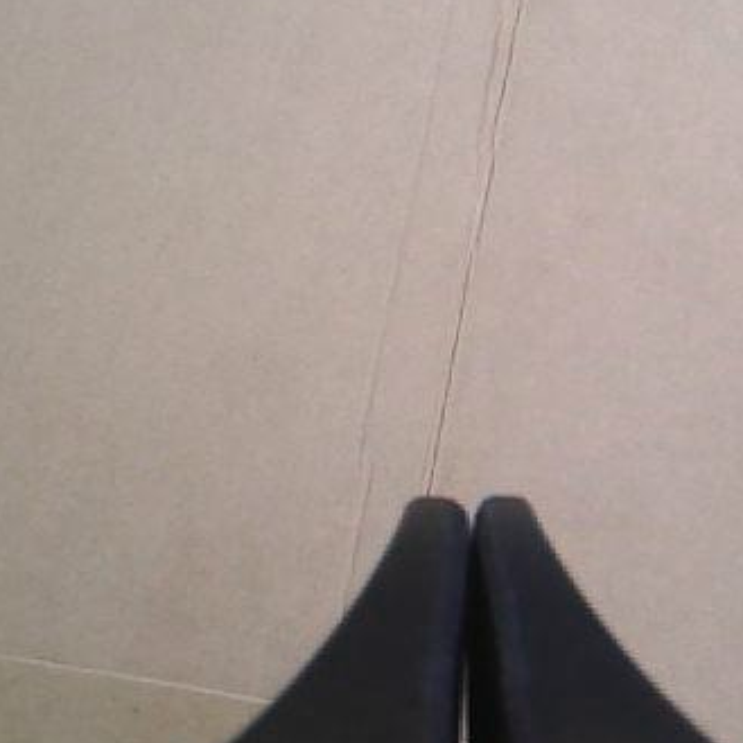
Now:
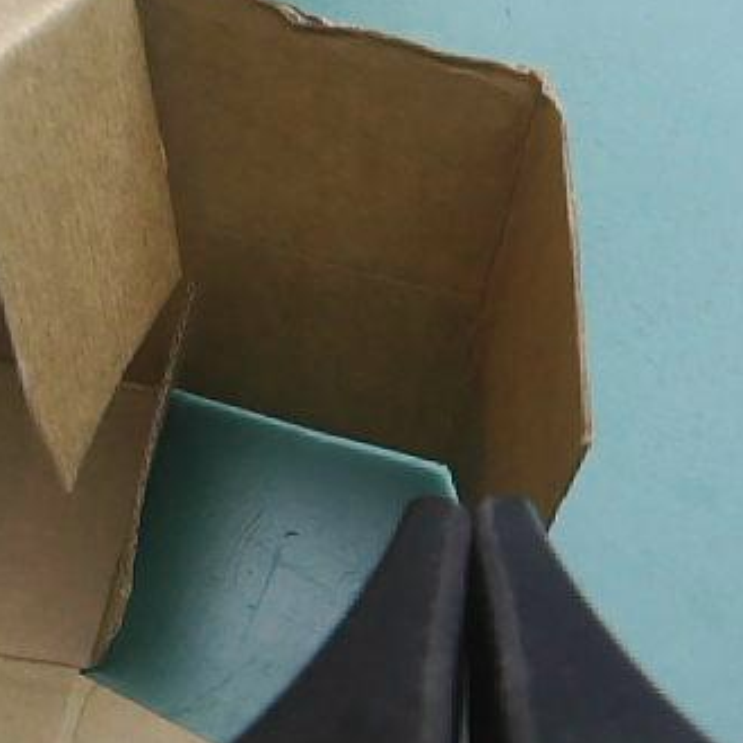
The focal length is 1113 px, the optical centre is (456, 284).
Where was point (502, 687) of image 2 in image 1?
on the gripper
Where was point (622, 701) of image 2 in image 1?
on the gripper
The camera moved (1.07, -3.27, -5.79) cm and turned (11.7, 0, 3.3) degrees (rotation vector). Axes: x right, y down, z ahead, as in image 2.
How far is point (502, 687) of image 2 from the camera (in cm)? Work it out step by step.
Match in image 1: it moves with the camera, so can't triangulate
Depth ~ 8.5 cm
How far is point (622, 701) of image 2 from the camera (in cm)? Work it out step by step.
Match in image 1: it moves with the camera, so can't triangulate
Depth ~ 8.0 cm
